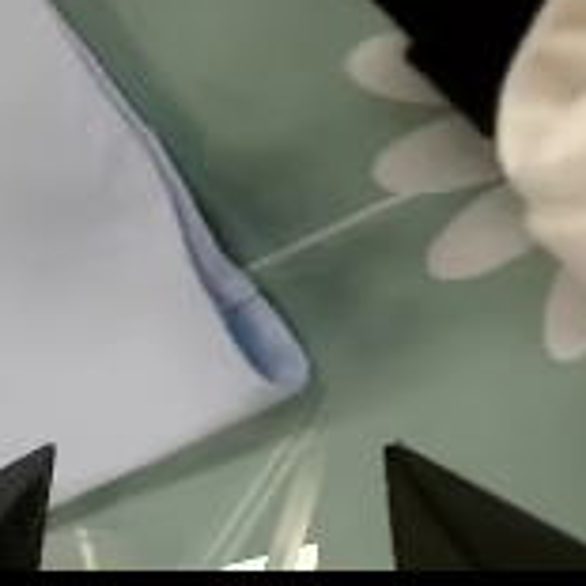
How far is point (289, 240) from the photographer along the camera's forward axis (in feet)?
0.679

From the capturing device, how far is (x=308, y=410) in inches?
8.83

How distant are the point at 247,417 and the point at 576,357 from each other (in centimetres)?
8.4

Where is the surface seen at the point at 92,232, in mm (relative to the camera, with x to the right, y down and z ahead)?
(-52, -16, 224)

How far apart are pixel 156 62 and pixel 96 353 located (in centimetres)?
8.4

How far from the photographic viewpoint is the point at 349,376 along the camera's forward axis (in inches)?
8.52

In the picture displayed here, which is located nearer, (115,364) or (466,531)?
(466,531)

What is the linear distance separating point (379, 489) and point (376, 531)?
0.014 metres

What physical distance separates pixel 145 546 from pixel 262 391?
0.076 m

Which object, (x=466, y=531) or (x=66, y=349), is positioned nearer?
(x=466, y=531)

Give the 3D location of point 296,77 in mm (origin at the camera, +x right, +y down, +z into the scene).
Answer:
(1, -47, 191)

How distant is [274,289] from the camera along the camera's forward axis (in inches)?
8.41

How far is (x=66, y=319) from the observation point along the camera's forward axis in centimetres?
23.8

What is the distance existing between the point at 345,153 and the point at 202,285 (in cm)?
5.2

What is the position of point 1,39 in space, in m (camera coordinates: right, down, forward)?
(-0.072, -0.063, 0.211)

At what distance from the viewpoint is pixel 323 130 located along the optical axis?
0.194 meters

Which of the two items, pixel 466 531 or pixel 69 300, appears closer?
pixel 466 531

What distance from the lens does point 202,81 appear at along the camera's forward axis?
0.198 m

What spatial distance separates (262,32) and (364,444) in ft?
0.342

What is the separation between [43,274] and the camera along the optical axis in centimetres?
23.5

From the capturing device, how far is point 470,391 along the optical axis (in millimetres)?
207
